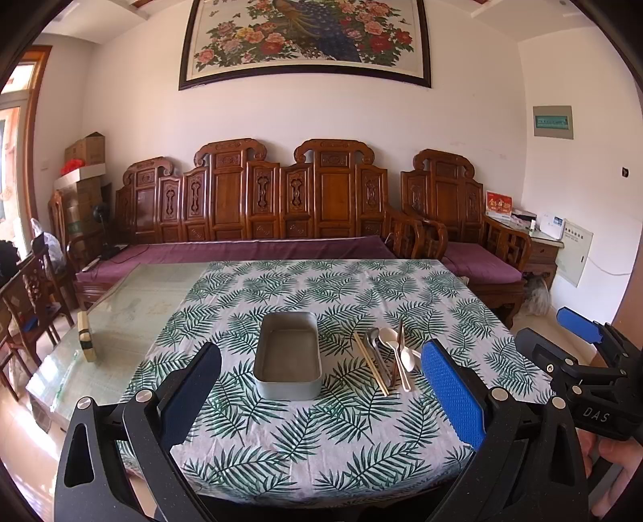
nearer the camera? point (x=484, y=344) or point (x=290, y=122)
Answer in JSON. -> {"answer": "point (x=484, y=344)"}
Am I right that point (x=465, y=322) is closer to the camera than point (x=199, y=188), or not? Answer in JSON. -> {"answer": true}
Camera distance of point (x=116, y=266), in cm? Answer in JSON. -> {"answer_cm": 114.8}
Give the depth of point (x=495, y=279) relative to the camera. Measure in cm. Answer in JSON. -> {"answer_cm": 109.6}
